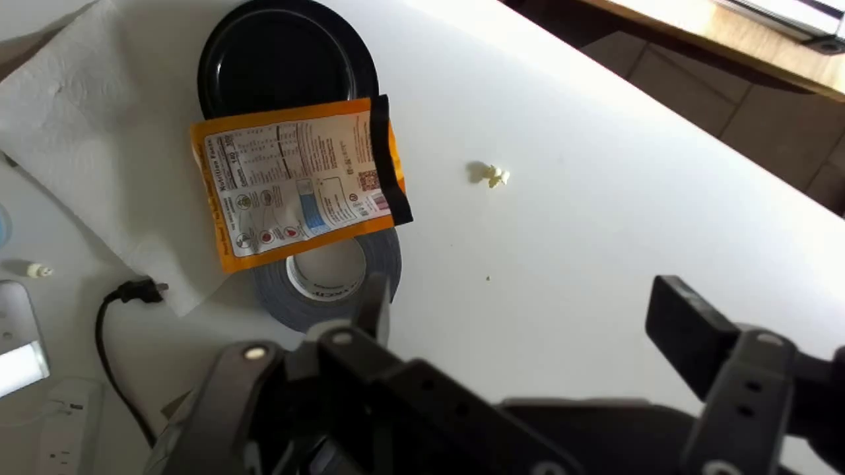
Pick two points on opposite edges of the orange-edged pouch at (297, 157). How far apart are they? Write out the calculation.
Physical size ≈ 13.0 cm
Edges: (286, 110), (320, 245)
Size in pixels = √((320 − 286)² + (245 − 110)²) = 139 px
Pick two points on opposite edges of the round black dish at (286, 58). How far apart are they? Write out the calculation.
Physical size ≈ 15.6 cm
Edges: (199, 63), (362, 41)
Size in pixels = √((362 − 199)² + (63 − 41)²) = 164 px
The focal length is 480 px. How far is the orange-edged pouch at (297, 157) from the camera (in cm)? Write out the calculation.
Depth = focal length × physical size / size in pixels = 480 × 13.0 / 139 = 44.9 cm
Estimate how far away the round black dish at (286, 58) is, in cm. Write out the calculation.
Depth = focal length × physical size / size in pixels = 480 × 15.6 / 164 = 45.7 cm
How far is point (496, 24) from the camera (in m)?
0.50
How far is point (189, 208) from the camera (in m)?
0.52
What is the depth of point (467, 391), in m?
0.09
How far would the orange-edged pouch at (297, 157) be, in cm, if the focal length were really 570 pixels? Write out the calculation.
Depth = focal length × physical size / size in pixels = 570 × 13.0 / 139 = 53.3 cm
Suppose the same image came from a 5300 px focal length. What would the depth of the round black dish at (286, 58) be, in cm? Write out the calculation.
Depth = focal length × physical size / size in pixels = 5300 × 15.6 / 164 = 504.1 cm
